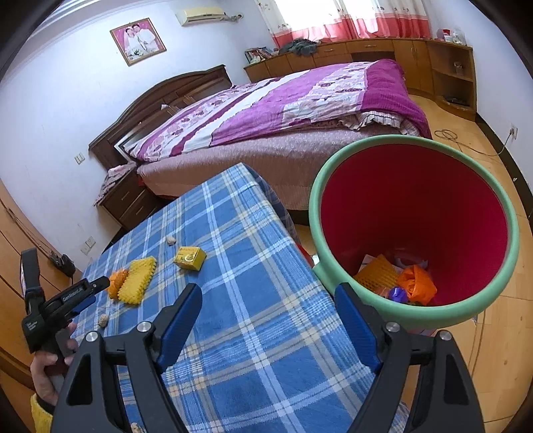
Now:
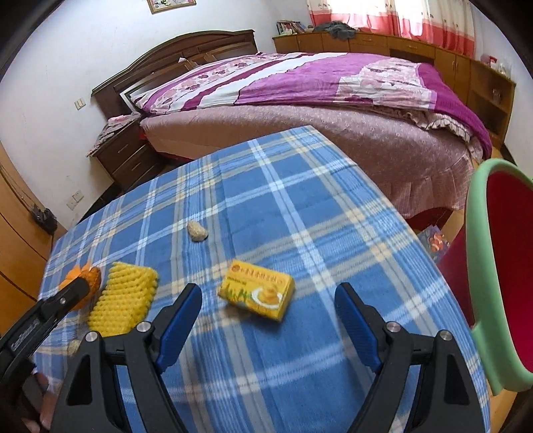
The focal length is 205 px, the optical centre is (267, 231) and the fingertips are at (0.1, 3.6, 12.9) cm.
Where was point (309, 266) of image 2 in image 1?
[215, 245]
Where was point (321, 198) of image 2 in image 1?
[229, 209]
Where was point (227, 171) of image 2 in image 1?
[188, 205]
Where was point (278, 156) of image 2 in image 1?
[215, 190]
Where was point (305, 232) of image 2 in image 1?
[217, 229]
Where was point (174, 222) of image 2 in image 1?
[160, 239]
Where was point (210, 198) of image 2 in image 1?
[178, 222]
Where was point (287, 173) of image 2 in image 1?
[217, 200]
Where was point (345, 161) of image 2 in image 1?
[249, 184]
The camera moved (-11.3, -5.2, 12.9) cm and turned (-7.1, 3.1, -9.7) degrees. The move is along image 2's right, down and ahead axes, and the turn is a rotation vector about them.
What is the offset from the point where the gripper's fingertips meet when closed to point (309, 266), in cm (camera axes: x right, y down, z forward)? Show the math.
Match in image 1: (215, 245)
Lens distortion: small
With the camera's turn undone = (215, 245) rotated by (7.1, -3.1, 9.7) degrees = (203, 210)
Parallax in x = 203 - 309 = -106 px
Pixels from centre = 203 - 267 = -64 px
Depth = (focal length * move right - pixels from centre * move ahead) / parallax = (205 * (-11.3) - (-64) * 12.9) / (-106) = (-2316.5 - (-825.6)) / (-106) = -1490.9 / (-106) = 14.1 cm
Right of the camera = (x - centre x) * depth / focal length = (309 - 267) * 14.1 / 205 = 2.9 cm
Down from the camera = (y - centre y) * depth / focal length = (266 - 231) * 14.1 / 205 = 2.4 cm
Offset = (right, down, depth) - fingertips = (2.9, 2.4, 14.1) - (0.1, 3.6, 12.9) = (2.8, -1.2, 1.2) cm
Between the fingers? maybe
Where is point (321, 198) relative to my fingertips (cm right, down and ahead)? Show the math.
Match in image 1: (229, 209)
Lens distortion: small
With the camera's turn undone = (229, 209) rotated by (7.1, -3.1, 9.7) degrees = (223, 175)
Parallax in x = 223 - 321 = -98 px
Pixels from centre = 223 - 267 = -44 px
Depth = (focal length * move right - pixels from centre * move ahead) / parallax = (205 * (-11.3) - (-44) * 12.9) / (-98) = (-2316.5 - (-567.6)) / (-98) = -1748.9 / (-98) = 17.8 cm
Right of the camera: about 4.9 cm
Down from the camera: about -3.0 cm
Offset = (right, down, depth) - fingertips = (4.9, -3.0, 17.8) - (0.1, 3.6, 12.9) = (4.8, -6.6, 4.9) cm
Between the fingers? no
